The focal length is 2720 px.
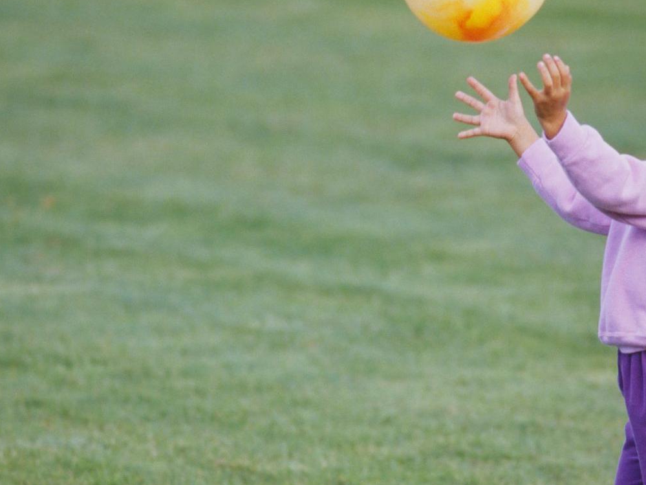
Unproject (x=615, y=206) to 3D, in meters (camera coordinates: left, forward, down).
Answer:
(-0.72, 6.68, -0.09)

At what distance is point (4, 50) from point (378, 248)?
1191cm

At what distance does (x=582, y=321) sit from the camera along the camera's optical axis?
15208 millimetres

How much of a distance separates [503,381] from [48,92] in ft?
43.0

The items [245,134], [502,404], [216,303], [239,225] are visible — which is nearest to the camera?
[502,404]

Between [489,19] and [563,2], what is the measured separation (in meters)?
29.6

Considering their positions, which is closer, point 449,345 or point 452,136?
point 449,345

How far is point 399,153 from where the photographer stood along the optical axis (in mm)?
22983

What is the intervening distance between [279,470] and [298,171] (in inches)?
421

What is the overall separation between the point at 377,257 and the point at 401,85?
10.6 meters

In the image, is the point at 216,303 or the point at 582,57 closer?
the point at 216,303

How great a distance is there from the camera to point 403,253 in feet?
57.7

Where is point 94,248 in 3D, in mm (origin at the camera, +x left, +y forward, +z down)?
(1448, 17260, 41)

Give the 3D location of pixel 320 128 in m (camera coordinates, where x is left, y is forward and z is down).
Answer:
(0.02, 24.27, -1.02)

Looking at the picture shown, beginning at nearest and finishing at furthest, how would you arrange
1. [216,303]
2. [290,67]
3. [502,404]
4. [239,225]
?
[502,404] < [216,303] < [239,225] < [290,67]

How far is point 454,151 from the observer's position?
76.6 feet

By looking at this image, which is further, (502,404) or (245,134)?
(245,134)

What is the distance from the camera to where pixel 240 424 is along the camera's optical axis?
39.2ft

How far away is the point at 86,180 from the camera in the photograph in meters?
20.4

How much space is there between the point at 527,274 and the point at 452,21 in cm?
919

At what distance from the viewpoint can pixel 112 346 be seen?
1383cm

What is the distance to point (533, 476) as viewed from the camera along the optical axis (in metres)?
11.0

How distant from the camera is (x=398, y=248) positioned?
17.8 m
